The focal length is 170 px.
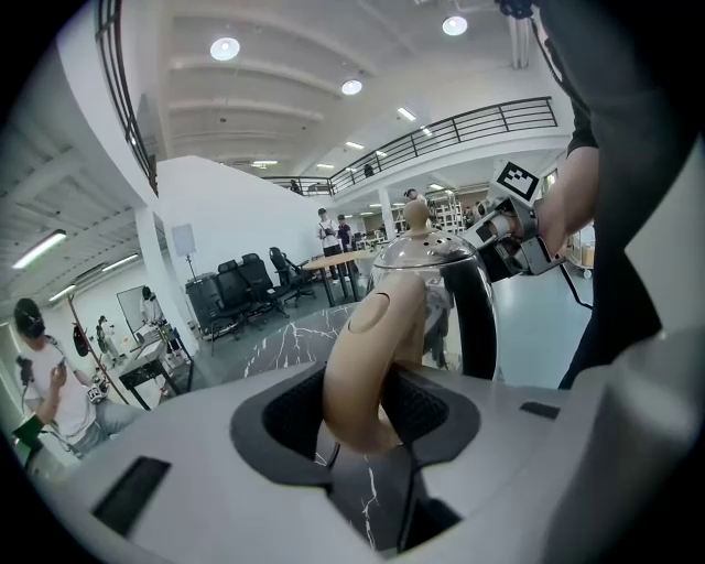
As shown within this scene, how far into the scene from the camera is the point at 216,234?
2.755 m

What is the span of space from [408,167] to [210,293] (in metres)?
5.351

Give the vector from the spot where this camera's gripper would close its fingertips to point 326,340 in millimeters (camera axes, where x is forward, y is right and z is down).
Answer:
(442, -97, 156)

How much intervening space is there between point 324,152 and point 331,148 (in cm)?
40.2

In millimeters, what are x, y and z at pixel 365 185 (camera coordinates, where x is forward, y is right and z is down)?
(5107, 429, -3189)

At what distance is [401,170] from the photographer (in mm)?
4078

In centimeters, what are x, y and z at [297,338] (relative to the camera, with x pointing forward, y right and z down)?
(60.1, -20.8, 22.4)

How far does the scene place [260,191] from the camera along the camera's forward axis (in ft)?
11.056

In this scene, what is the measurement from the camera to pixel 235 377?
0.429m

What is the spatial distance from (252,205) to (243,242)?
0.907 m

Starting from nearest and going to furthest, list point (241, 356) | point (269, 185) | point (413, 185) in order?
point (241, 356), point (269, 185), point (413, 185)

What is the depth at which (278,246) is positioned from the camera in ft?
12.172

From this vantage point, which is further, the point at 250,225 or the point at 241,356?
the point at 250,225

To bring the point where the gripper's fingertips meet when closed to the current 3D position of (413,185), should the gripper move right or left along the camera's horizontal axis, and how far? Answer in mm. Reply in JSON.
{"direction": "right", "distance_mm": 2098}

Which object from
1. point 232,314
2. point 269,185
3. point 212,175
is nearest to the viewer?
point 232,314

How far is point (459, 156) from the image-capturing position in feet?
9.815

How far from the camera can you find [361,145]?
6.378 m

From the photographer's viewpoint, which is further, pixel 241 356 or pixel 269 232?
pixel 269 232

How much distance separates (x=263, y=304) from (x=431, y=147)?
19.569 ft

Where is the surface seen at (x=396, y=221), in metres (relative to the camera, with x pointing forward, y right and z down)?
(5.309, 1.467, -1.976)

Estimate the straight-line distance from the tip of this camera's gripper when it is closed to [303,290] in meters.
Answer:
3.514

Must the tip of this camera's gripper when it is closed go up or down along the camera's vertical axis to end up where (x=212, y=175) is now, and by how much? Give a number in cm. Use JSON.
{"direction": "up", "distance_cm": 231.3}

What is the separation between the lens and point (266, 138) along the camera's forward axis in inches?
199.77

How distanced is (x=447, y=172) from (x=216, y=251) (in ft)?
20.050

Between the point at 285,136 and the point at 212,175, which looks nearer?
the point at 212,175

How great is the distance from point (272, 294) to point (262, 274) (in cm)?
47.8

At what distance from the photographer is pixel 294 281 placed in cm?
291.2
